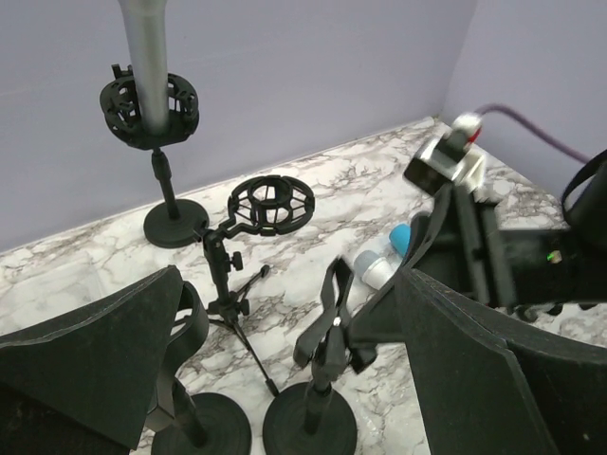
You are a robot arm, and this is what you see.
[request] How far left or right should I steer the arm to line up with the small tripod mount seen at <310, 419>?
[reply] 0.011 m to the right
[request] How far must the jaws travel forward to reach the level of the small tripod mount seen at <310, 419>?
[reply] approx. 0.015 m
[request] Is the microphone seen at <137, 26> left or right of the gripper, and by how much?
[reply] 0.140 m to the left
